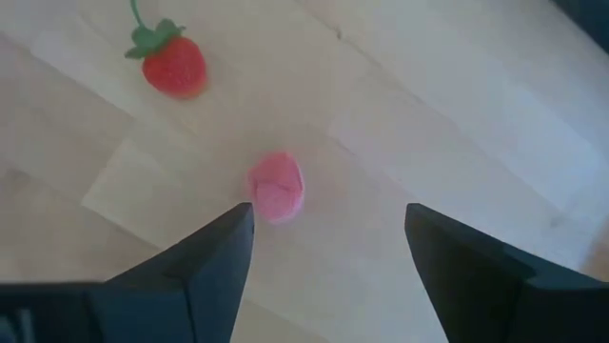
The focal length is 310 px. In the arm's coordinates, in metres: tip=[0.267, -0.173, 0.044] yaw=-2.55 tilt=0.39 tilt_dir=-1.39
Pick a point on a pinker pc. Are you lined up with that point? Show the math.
Pinker pc: pixel (276, 186)
Spot straight below the gripper: (306, 206)
Offset right in the image ≈ -0.017 m
Offset up in the image ≈ 0.011 m
Image right, in the arm's axes = (cos(yaw), sin(yaw)) = (cos(-2.55), sin(-2.55)) = (-0.830, -0.558)
Image up, in the arm's axes = (-sin(yaw), cos(yaw)) = (0.558, -0.830)
Move = offset right · image right + offset up · image up = -0.017 · (-0.830, -0.558) + 0.011 · (0.558, -0.830) = (0.020, 0.000) m
Goal = tip + move = (0.267, -0.173) + (0.020, 0.000) = (0.287, -0.173) m
Distance to move = √(0.020² + 0.000²) = 0.02000 m
Lined up (within 0.02 m)? 0.02000 ≥ 0.02, so no
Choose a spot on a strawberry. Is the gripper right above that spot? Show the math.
Strawberry: pixel (175, 63)
Spot straight below the gripper: (306, 206)
Offset right in the image ≈ -0.064 m
Offset up in the image ≈ 0.070 m
Image right, in the arm's axes = (cos(yaw), sin(yaw)) = (cos(-2.55), sin(-2.55)) = (-0.830, -0.558)
Image up, in the arm's axes = (-sin(yaw), cos(yaw)) = (0.558, -0.830)
Move = offset right · image right + offset up · image up = -0.064 · (-0.830, -0.558) + 0.070 · (0.558, -0.830) = (0.092, -0.022) m
Goal = tip + move = (0.267, -0.173) + (0.092, -0.022) = (0.359, -0.195) m
Distance to move = √(0.092² + (-0.022)²) = 0.095 m
Lined up (within 0.02 m)? 0.095 ≥ 0.02, so no
